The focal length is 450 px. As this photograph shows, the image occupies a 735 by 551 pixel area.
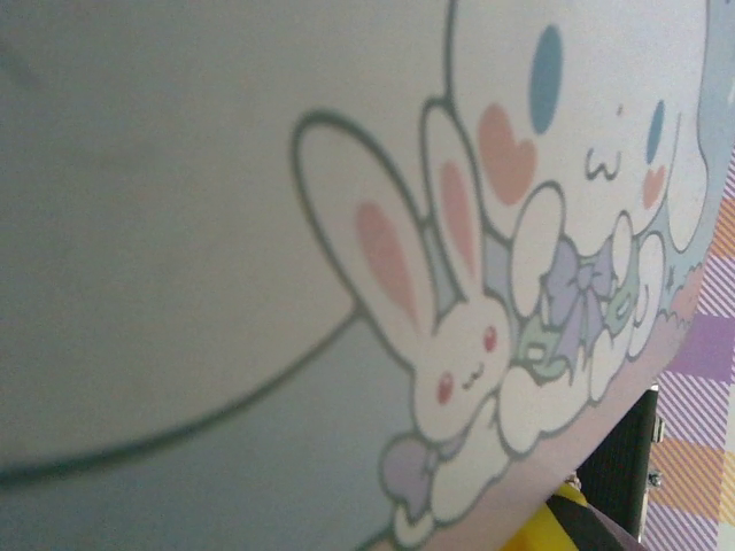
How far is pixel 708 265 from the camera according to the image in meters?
0.643

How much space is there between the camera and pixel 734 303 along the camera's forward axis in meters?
0.622

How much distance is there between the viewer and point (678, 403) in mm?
615

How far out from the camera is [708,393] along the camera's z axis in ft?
1.987

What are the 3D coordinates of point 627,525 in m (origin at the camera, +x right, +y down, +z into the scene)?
(0.258, 0.240, 0.431)

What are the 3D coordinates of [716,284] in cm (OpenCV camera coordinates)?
(50.5, 1.0, 63.4)

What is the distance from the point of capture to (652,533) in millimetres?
587

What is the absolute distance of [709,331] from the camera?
2.044 ft

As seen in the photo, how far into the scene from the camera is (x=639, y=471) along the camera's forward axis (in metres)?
0.438

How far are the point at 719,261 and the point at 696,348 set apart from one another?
0.433 feet

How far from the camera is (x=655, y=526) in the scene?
1.931 ft

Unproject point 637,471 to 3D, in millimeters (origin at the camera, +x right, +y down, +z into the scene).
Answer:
(272, 191, 438)

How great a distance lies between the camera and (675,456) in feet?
1.968
